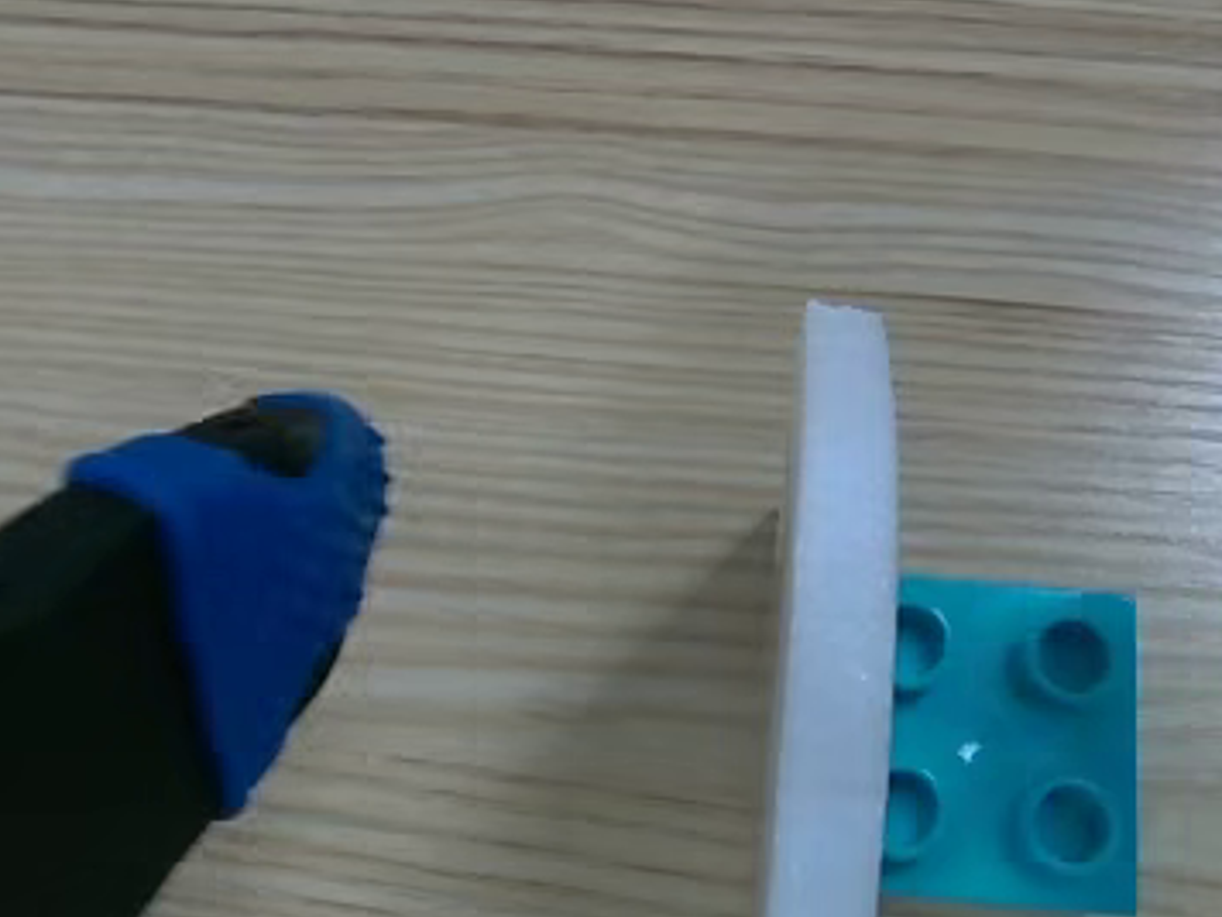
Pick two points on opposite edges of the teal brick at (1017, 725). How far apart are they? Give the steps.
Real span ≈ 3.1 cm
Opposite edges: (1007, 909), (1026, 586)
Span in the image = √((1026 - 1007)² + (909 - 586)²) = 324 px
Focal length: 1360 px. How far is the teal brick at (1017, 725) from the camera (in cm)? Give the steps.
Distance = focal length × real span / span in the image = 1360 × 3.1 / 324 = 13.0 cm
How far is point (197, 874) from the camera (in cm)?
15.8
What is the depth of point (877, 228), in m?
0.175
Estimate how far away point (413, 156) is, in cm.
18.5
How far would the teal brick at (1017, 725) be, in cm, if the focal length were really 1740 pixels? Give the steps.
Distance = focal length × real span / span in the image = 1740 × 3.1 / 324 = 16.6 cm
